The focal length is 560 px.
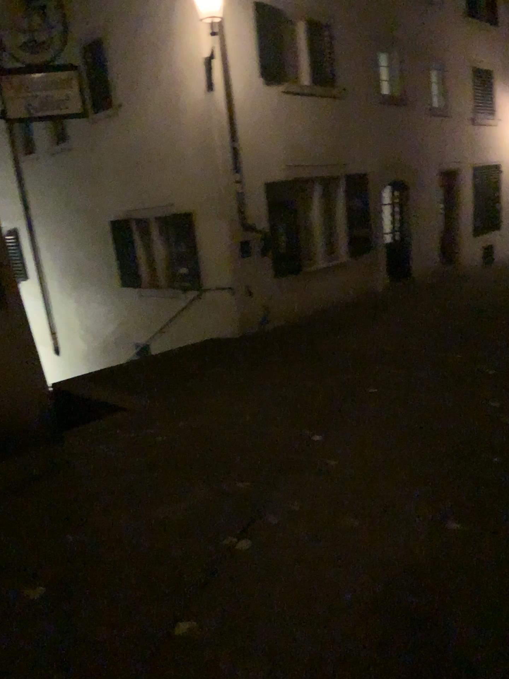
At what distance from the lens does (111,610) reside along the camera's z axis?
2.64m

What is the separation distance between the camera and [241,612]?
8.46ft

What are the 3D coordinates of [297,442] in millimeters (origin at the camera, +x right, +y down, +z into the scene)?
(372, 946, 4797)

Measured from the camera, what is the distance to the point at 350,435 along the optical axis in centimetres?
485

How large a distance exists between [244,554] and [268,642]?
0.75 metres

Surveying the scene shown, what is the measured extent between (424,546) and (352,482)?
3.19 ft

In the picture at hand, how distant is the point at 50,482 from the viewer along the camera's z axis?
4.22m

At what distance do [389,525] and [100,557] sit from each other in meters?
1.64

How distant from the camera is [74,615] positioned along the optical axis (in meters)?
2.61

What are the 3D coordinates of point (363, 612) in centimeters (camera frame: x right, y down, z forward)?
(48, 123, 246)

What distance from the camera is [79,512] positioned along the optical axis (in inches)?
145

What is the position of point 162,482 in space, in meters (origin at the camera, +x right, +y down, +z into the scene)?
(-0.68, 1.11, 4.15)

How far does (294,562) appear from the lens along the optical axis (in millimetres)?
2959

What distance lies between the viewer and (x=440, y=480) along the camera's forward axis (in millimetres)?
3768

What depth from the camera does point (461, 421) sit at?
476cm

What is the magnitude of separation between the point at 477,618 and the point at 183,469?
2534 millimetres
